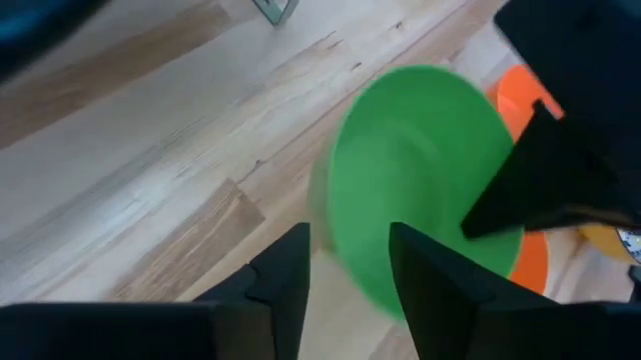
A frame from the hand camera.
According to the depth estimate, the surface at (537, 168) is 6.0in from the camera.
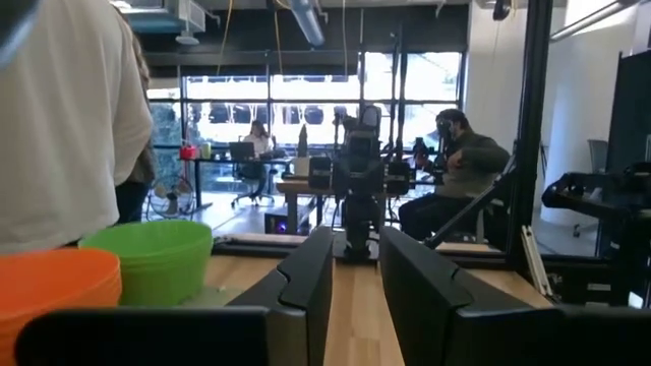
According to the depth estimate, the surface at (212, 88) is 195.5in from the camera.
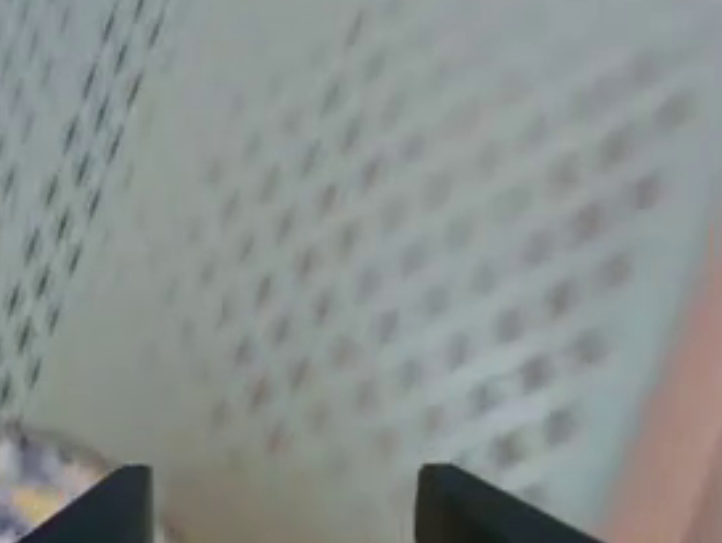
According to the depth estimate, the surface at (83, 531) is 3.1in from the camera.
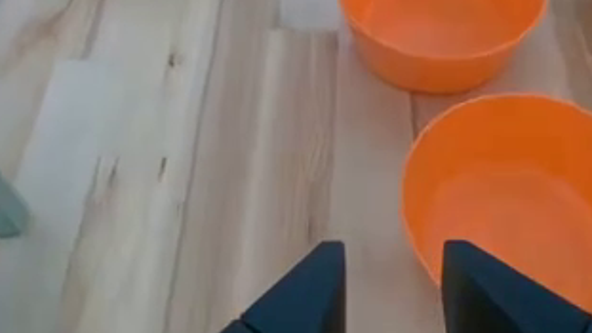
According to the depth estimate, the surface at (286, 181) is 13.2in from the camera.
